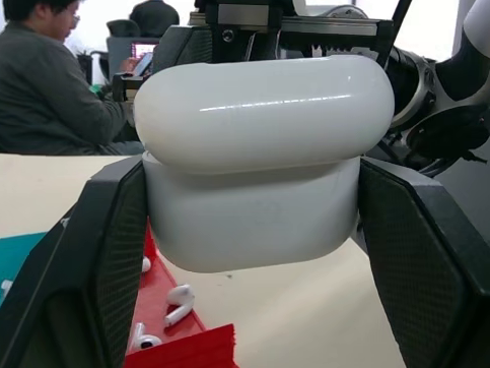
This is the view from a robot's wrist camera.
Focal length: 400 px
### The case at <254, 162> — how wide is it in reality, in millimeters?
Just about 49mm.

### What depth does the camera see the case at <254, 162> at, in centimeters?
Looks like 8.1cm.

